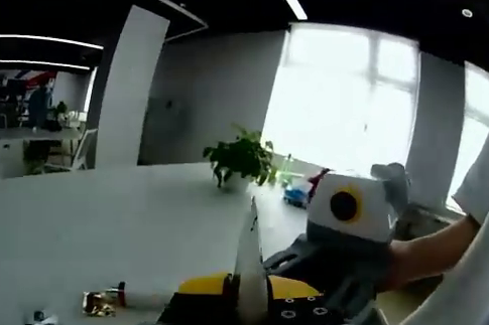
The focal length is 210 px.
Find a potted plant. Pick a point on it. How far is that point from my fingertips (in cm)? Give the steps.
Where the fingertips would meet: at (243, 261), depth ≈ 12.4 cm
Potted plant: at (239, 161), depth ≈ 106.8 cm
Ahead = object depth − fingertip depth = 106.8 − 12.4 = 94.4 cm
Right of the fingertips ≈ -3.8 cm
Down from the fingertips ≈ -14.0 cm
Total distance = √(ahead² + right² + down²) = √(94.4² + (-3.8)² + (-14.0)²) = 95.5 cm
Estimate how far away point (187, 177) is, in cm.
124.1
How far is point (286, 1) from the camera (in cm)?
165.9
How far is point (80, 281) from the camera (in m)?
0.302
